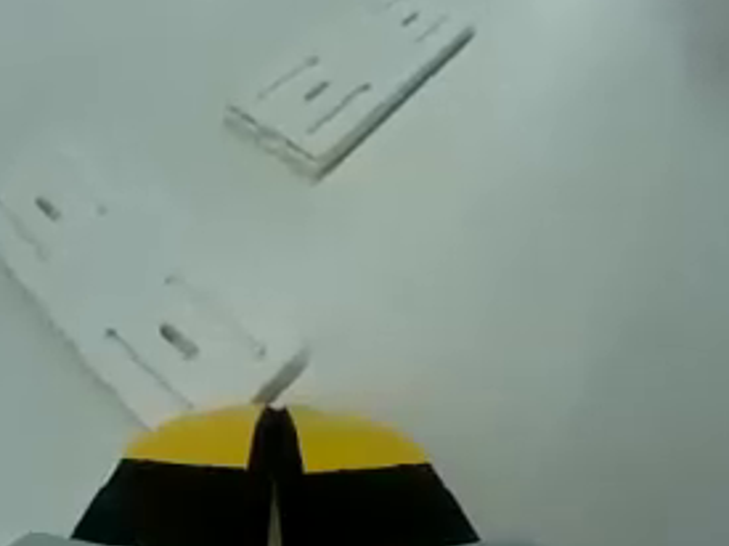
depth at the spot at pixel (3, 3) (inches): 8.4
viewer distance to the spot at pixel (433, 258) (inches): 6.3
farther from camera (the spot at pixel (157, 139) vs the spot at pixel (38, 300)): spot at pixel (157, 139)
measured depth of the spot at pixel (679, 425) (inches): 5.5
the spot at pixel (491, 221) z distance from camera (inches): 6.7
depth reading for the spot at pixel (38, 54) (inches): 7.6
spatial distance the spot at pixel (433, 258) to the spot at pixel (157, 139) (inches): 3.8
